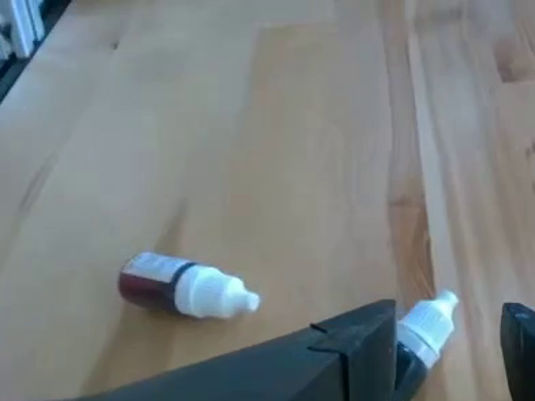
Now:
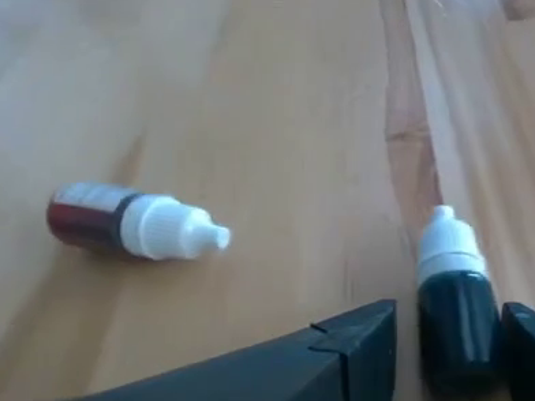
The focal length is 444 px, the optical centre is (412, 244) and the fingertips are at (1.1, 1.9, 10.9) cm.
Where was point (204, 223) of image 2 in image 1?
[239, 290]
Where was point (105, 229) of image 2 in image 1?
[164, 297]
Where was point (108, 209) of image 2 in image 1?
[166, 281]
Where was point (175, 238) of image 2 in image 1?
[217, 301]
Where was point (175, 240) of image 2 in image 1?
[217, 304]
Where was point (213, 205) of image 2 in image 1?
[245, 271]
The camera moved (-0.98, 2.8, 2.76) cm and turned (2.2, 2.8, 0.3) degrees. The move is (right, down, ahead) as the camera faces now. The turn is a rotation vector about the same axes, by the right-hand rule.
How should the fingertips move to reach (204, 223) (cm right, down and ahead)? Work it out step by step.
Match in image 1: (239, 290)
Lens distortion: small
Without the rotation = (239, 290) rotated by (-2.2, -2.8, -0.3) degrees = (213, 309)
Shift in y = 309 - 223 = 86 px
Pixels from centre = 309 - 244 = 65 px
Depth = (focal length * move down - pixels from centre * move ahead) / shift = (444 * 2.8 - 65 * 2.76) / 86 = (1243.2 - 179.4) / 86 = 1063.8 / 86 = 12.4 cm
Right of the camera = (x - centre x) * depth / focal length = (204 - 412) * 12.4 / 444 = -5.8 cm
Down from the camera = (y - centre y) * depth / focal length = (223 - 244) * 12.4 / 444 = -0.6 cm
From the fingertips = (right, down, depth) - fingertips = (-5.8, -0.6, 12.4) - (1.1, 1.9, 10.9) = (-6.9, -2.5, 1.5) cm
Would closing now pinch that exact spot? no
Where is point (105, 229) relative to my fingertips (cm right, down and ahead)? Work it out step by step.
Match in image 1: (164, 297)
Lens distortion: small
Without the rotation = (164, 297) rotated by (-2.2, -2.8, -0.3) degrees = (134, 318)
Shift in y = 318 - 229 = 89 px
Pixels from centre = 318 - 244 = 74 px
Depth = (focal length * move down - pixels from centre * move ahead) / shift = (444 * 2.8 - 74 * 2.76) / 89 = (1243.2 - 204.24) / 89 = 1038.96 / 89 = 11.7 cm
Right of the camera = (x - centre x) * depth / focal length = (105 - 412) * 11.7 / 444 = -8.1 cm
Down from the camera = (y - centre y) * depth / focal length = (229 - 244) * 11.7 / 444 = -0.4 cm
From the fingertips = (right, down, depth) - fingertips = (-8.1, -0.4, 11.7) - (1.1, 1.9, 10.9) = (-9.2, -2.3, 0.8) cm
Would closing now pinch that exact spot? no
